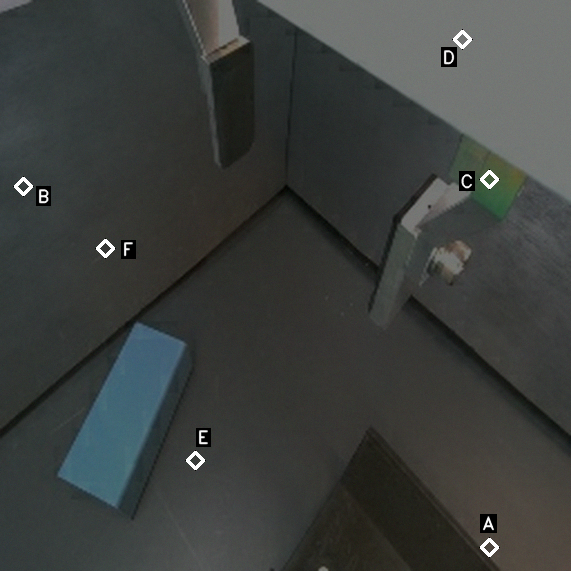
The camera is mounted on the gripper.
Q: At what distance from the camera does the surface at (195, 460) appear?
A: About 27.4 cm.
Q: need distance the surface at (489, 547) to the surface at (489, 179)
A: About 24.3 cm.
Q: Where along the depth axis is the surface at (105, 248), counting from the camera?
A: About 31.0 cm.
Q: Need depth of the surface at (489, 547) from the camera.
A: About 24.6 cm.
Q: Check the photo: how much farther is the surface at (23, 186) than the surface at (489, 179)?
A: About 18.8 cm.
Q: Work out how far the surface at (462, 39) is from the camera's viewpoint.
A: About 6.3 cm.
